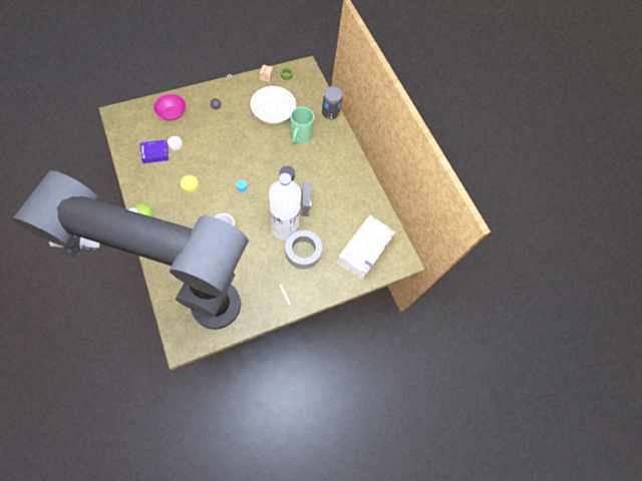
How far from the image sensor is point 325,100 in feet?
4.92

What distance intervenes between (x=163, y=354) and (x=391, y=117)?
4.593ft

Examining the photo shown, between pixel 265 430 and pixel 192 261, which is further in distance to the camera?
pixel 265 430

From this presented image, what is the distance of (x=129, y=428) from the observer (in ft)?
5.75

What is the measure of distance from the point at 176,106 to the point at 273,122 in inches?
14.61

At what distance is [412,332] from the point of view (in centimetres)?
201.2

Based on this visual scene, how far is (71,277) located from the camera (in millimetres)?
1982

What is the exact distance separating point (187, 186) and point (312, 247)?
0.46 metres

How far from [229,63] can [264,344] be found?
171.6cm

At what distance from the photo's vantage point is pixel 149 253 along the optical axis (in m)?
0.81

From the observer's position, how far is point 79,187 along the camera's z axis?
86.8 cm

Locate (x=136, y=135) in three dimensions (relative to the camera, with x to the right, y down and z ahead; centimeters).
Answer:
(-64.8, -36.9, 148.1)

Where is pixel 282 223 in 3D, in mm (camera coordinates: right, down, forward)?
(-115, -49, 1256)

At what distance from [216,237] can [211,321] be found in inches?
19.98

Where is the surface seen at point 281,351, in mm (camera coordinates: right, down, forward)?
(-182, 508, 1927)

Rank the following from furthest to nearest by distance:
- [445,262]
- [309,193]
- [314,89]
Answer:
1. [314,89]
2. [445,262]
3. [309,193]

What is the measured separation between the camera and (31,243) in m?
2.03

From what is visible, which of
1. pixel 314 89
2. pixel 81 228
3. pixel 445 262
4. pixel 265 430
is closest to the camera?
pixel 81 228

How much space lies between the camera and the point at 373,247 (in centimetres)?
131.5

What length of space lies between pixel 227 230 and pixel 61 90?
2226 millimetres

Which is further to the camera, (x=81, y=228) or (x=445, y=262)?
(x=445, y=262)

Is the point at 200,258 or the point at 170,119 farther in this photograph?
the point at 170,119

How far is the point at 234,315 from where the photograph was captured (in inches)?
48.27
